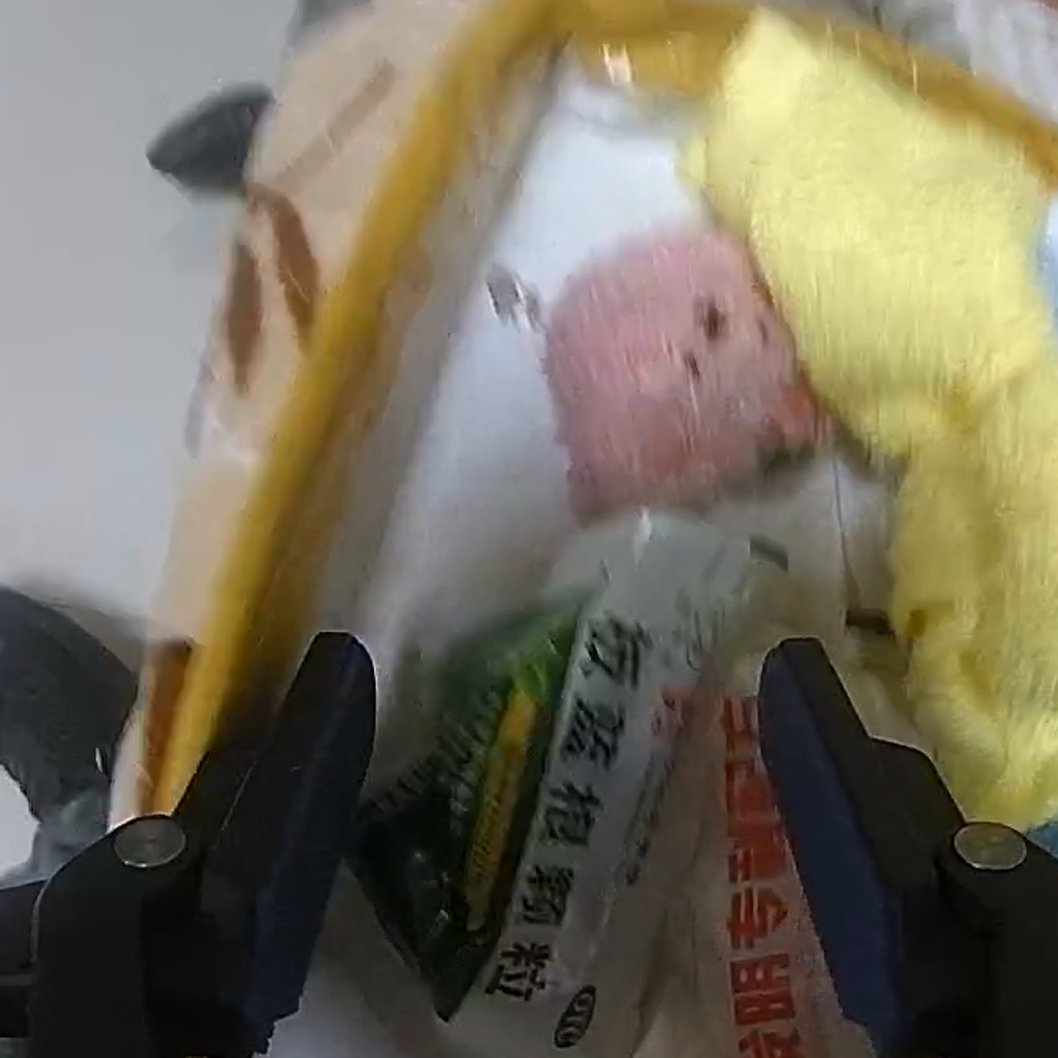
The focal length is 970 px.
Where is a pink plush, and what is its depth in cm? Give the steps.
Location: (670, 379)
Opposite edges: (601, 256), (721, 496)
Apparent size = √((721 - 601)² + (496 - 256)²) = 268 px
Physical size ≈ 4.4 cm
Distance from the camera = focal length · physical size / apparent size = 970 · 4.4 / 268 = 15.9 cm
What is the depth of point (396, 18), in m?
0.241
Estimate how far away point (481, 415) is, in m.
0.173
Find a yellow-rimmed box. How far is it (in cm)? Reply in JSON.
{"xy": [403, 222], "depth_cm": 13.5}
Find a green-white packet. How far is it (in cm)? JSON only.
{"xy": [560, 804], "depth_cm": 11.5}
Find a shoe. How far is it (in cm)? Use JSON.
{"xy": [25, 694], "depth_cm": 44.5}
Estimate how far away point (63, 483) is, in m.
0.589
